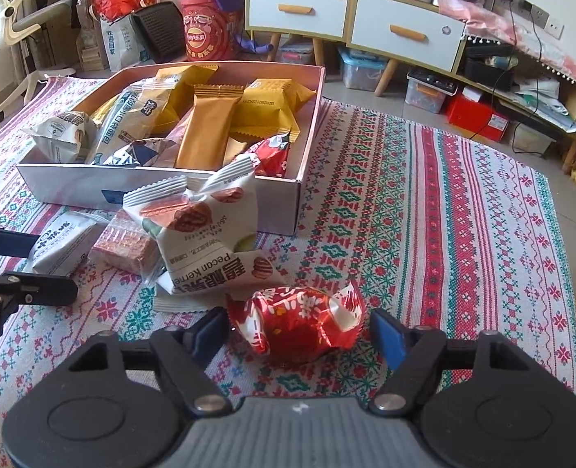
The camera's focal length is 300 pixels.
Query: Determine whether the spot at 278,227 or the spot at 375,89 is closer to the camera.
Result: the spot at 278,227
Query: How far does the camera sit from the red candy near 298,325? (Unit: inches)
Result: 5.1 in
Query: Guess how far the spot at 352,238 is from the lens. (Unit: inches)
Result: 7.9 in
